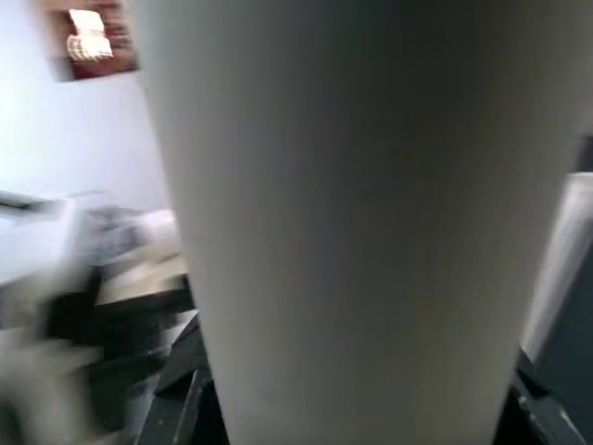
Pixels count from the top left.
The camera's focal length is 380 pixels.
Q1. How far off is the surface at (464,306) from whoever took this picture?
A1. 0.050 m

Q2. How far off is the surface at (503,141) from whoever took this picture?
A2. 0.042 m

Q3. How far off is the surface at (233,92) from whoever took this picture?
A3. 0.043 m

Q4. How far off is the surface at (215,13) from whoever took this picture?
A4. 0.039 m

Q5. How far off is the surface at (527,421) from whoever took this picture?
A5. 0.061 m

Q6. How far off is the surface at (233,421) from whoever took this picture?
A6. 0.062 m

